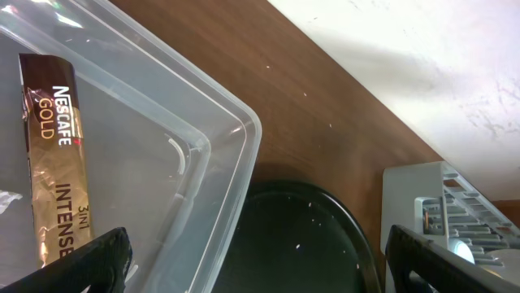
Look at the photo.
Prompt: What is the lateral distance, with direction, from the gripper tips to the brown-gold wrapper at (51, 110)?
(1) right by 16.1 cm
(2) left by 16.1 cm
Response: 2

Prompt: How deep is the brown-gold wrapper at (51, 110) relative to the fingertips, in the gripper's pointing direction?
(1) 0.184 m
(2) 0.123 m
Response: 2

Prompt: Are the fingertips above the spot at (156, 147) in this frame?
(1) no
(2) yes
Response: 1

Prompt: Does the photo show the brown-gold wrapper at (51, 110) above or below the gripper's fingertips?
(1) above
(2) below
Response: 1

